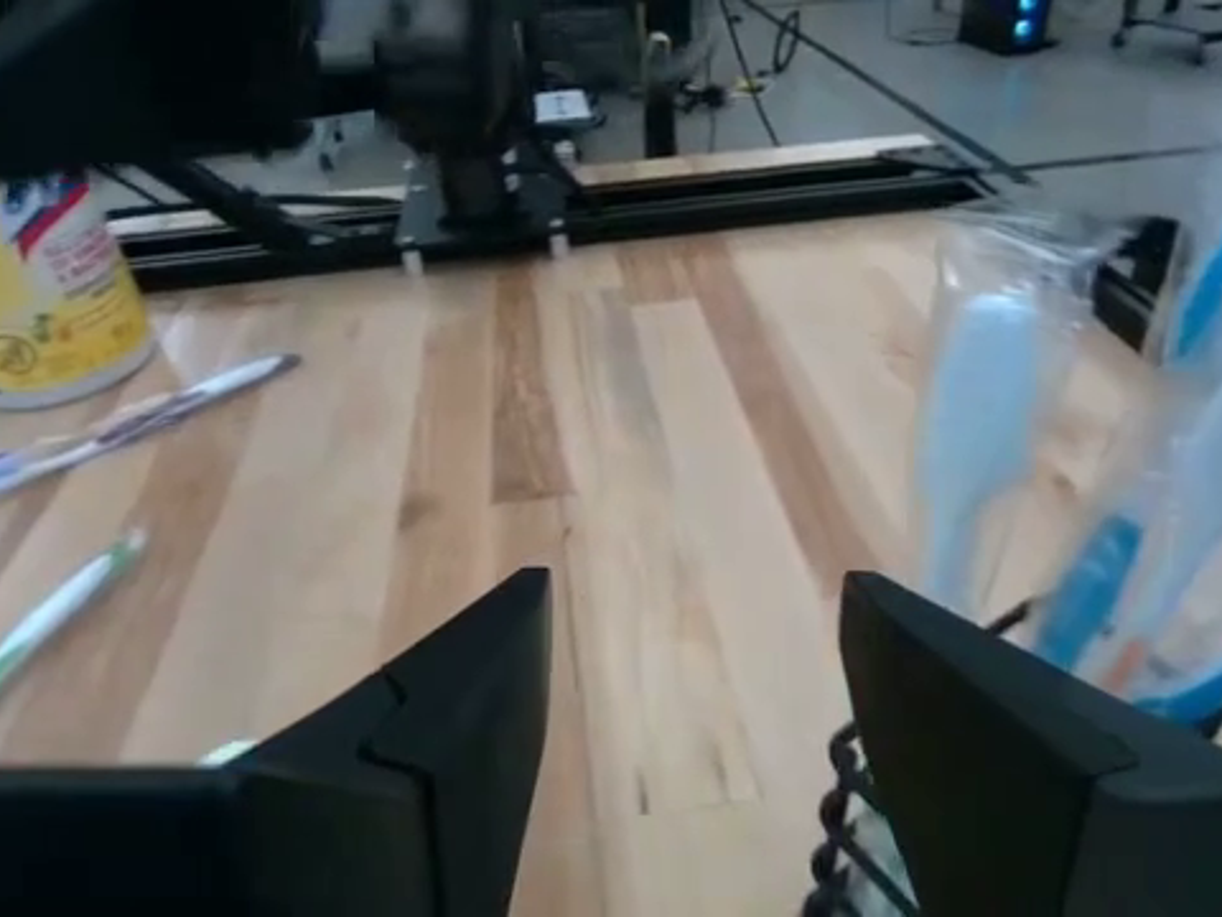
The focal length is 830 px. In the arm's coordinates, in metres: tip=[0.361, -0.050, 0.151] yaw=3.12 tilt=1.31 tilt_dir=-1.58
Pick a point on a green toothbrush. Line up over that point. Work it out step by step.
Green toothbrush: pixel (72, 597)
Going straight down, the gripper lands: below the image
Gap right in the image ≈ -0.251 m
Gap up in the image ≈ 0.170 m
Image right, in the arm's axes = (cos(yaw), sin(yaw)) = (cos(3.12), sin(3.12)) = (-1.000, 0.022)
Image up, in the arm's axes = (-sin(yaw), cos(yaw)) = (-0.022, -1.000)
Move = gap right * image right + gap up * image up = -0.251 * (-1.000, 0.022) + 0.170 * (-0.022, -1.000) = (0.247, -0.176) m
New position = tip + move = (0.361, -0.050) + (0.247, -0.176) = (0.608, -0.226) m
Length of the move = sqrt(0.247^2 + (-0.176)^2) = 0.303 m
Lined up before moving (within 0.02 m)? 0.303 >= 0.02, so no
